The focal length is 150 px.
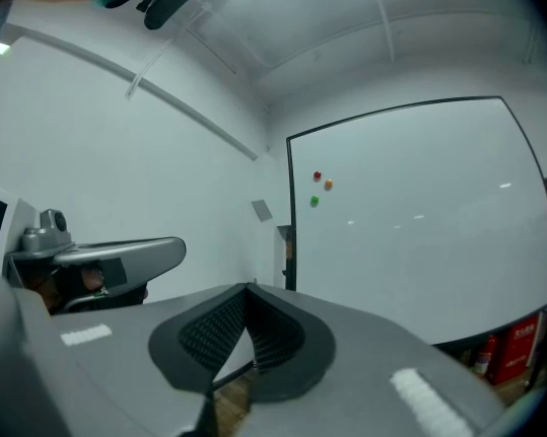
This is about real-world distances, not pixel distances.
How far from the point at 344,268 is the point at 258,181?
46.23 inches

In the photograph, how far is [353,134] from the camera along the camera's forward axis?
1.800 ft

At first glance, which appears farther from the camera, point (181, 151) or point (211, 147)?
point (211, 147)

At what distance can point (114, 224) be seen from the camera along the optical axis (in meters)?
0.498

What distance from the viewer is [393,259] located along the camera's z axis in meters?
0.424

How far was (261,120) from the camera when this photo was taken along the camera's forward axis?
165.4 cm

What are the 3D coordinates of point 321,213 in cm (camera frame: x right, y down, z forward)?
(17.8, -1.8, 56.6)

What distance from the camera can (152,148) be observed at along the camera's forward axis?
679 millimetres

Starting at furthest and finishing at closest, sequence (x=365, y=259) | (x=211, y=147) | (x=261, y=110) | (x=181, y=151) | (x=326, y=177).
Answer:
1. (x=261, y=110)
2. (x=211, y=147)
3. (x=181, y=151)
4. (x=326, y=177)
5. (x=365, y=259)

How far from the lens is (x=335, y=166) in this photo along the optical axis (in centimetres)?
56.9

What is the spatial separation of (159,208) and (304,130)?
1.521 m

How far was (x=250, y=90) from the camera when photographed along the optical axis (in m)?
1.501

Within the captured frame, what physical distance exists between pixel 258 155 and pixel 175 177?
92.9 cm

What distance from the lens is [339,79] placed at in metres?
1.322

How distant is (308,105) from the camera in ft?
4.913

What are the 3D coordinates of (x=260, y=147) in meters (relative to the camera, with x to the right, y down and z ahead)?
(-0.131, -0.769, 1.553)

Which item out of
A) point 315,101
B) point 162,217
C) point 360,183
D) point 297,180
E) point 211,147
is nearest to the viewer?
point 360,183

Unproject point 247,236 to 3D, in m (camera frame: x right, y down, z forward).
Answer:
(-0.226, 0.159, 1.304)

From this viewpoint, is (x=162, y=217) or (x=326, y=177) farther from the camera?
(x=162, y=217)

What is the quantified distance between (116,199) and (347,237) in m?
1.017

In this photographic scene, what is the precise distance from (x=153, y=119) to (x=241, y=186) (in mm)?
852

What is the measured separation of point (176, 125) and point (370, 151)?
113.8 cm

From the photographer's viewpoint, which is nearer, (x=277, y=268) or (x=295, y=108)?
(x=277, y=268)
